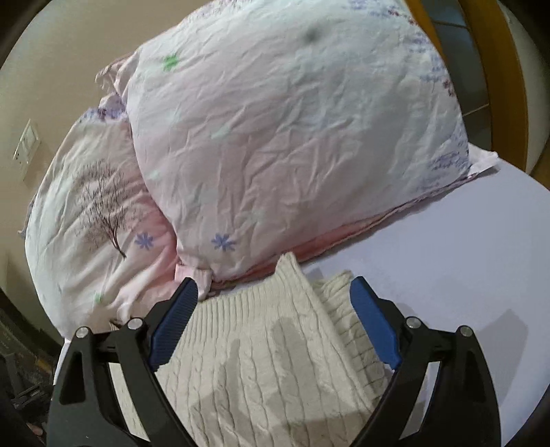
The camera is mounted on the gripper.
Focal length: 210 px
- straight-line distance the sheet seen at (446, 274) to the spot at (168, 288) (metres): 0.332
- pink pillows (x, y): (275, 138)
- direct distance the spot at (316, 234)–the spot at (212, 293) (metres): 0.154
